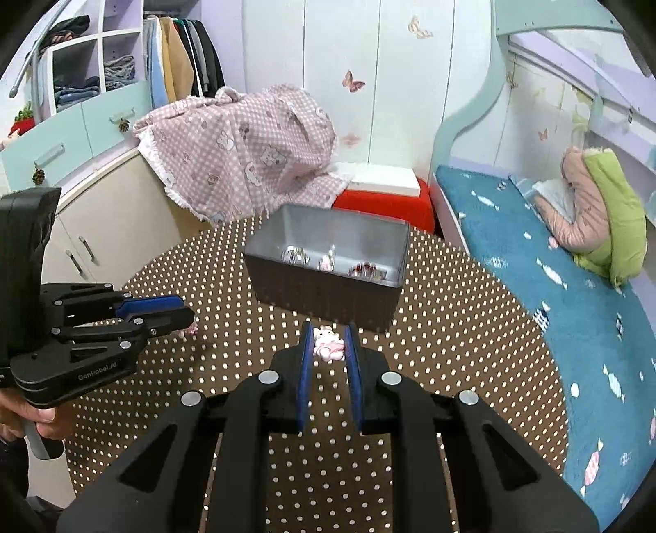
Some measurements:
closest between pixel 277,89 and pixel 447,321 ... pixel 447,321
farther-by pixel 460,124 vs pixel 268,228 (mm) ... 855
z offset pixel 219,204 from pixel 495,404 (mm) ... 684
lens-to-pixel 422,169 distance (mm) ... 1376
3D distance between pixel 495,404 and pixel 447,321 (mm) ... 103
